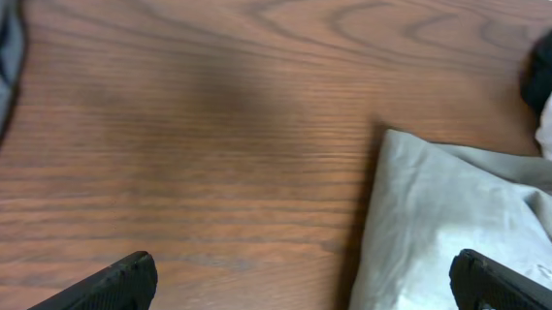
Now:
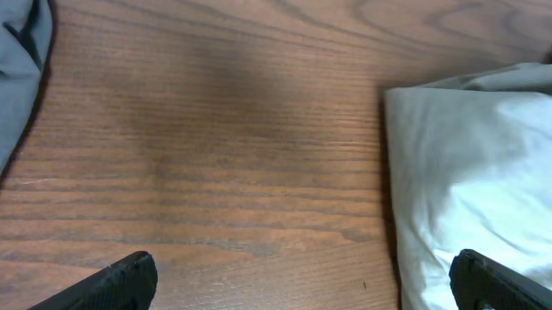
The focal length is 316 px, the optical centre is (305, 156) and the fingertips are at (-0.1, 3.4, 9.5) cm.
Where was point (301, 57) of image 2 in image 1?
[279, 71]
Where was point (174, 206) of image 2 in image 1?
[149, 223]
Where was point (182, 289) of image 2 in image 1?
[158, 307]
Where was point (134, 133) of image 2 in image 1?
[107, 150]
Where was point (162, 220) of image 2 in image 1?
[137, 238]
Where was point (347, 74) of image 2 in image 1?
[325, 86]
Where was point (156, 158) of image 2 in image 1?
[130, 175]
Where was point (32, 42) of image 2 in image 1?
[1, 61]
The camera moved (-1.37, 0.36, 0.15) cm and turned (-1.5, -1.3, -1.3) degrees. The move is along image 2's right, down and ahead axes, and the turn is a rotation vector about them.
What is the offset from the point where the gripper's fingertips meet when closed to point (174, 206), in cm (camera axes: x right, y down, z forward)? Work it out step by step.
Match in image 1: (149, 223)
Lens distortion: small
Without the rotation = (149, 223) rotated by (1.5, 1.3, 1.3) degrees = (157, 210)
Parallax in x = 157 - 174 = -17 px
Pixels from centre = 157 - 305 = -148 px
Depth = (focal length * move right - pixels from centre * move ahead) / parallax = (316 * (-1.37) - (-148) * 0.15) / (-17) = (-432.92 - (-22.2)) / (-17) = -410.72 / (-17) = 24.2 cm
Right of the camera = (x - centre x) * depth / focal length = (174 - 305) * 24.2 / 316 = -10.0 cm
Down from the camera = (y - centre y) * depth / focal length = (206 - 156) * 24.2 / 316 = 3.8 cm
From the fingertips = (right, down, depth) - fingertips = (-10.0, 3.8, 24.2) - (-0.1, 3.4, 9.5) = (-9.9, 0.4, 14.7) cm
Between the fingers? no
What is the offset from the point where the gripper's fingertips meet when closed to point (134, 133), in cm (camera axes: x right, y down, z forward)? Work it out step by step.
Match in image 1: (107, 150)
Lens distortion: small
Without the rotation = (107, 150) rotated by (1.5, 1.3, 1.3) degrees = (117, 138)
Parallax in x = 117 - 134 = -17 px
Pixels from centre = 117 - 305 = -188 px
Depth = (focal length * move right - pixels from centre * move ahead) / parallax = (316 * (-1.37) - (-188) * 0.15) / (-17) = (-432.92 - (-28.2)) / (-17) = -404.72 / (-17) = 23.8 cm
Right of the camera = (x - centre x) * depth / focal length = (134 - 305) * 23.8 / 316 = -12.9 cm
Down from the camera = (y - centre y) * depth / focal length = (133 - 156) * 23.8 / 316 = -1.7 cm
From the fingertips = (right, down, depth) - fingertips = (-12.9, -1.7, 23.8) - (-0.1, 3.4, 9.5) = (-12.8, -5.1, 14.3) cm
Between the fingers? no
